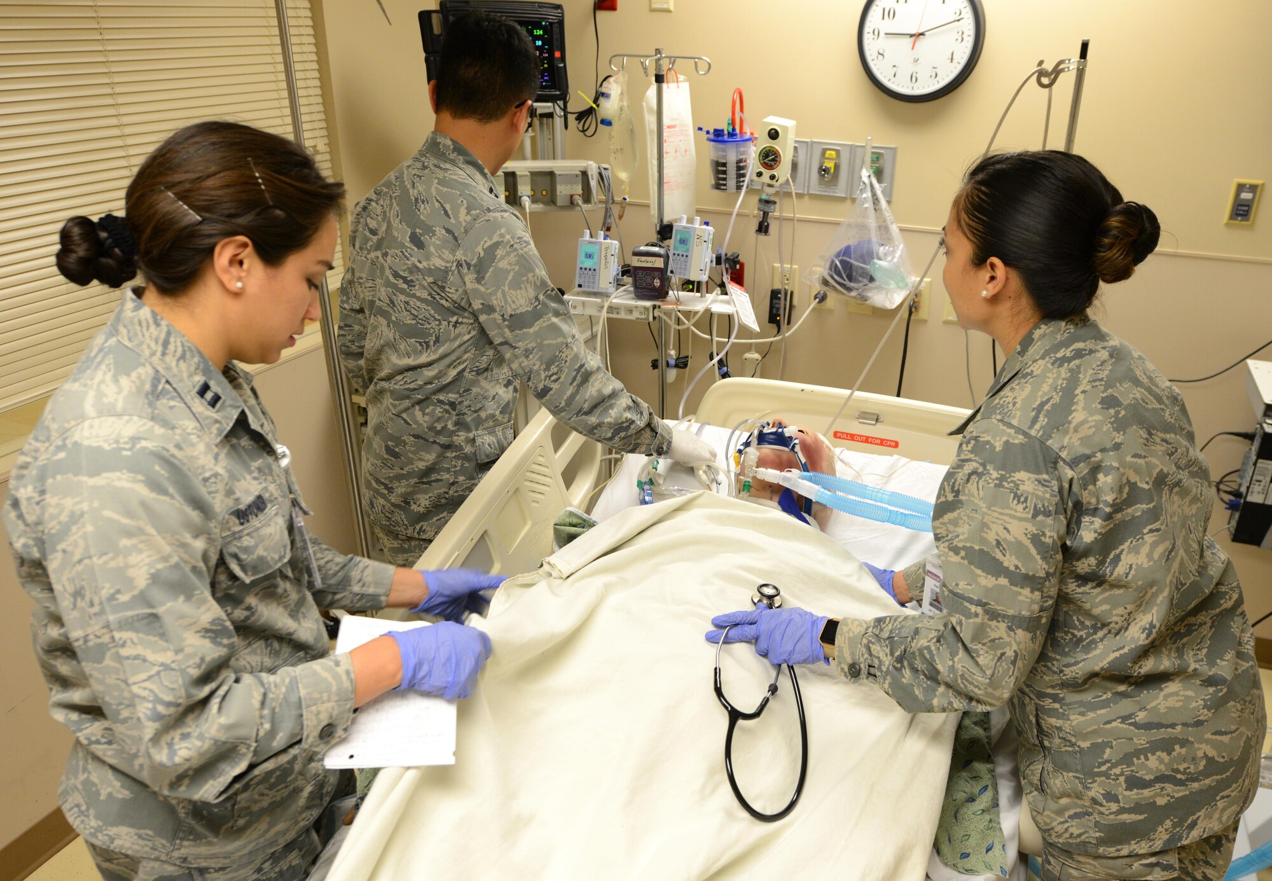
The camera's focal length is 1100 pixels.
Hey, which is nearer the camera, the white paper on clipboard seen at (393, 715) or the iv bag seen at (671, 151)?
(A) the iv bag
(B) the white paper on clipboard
B
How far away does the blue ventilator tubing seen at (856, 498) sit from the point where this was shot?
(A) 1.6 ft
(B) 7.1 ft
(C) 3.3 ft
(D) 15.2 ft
B
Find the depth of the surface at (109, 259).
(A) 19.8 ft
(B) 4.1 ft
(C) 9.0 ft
B
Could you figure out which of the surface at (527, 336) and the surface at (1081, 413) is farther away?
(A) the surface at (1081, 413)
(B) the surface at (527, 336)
B
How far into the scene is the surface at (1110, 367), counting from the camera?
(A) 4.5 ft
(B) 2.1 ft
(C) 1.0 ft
A
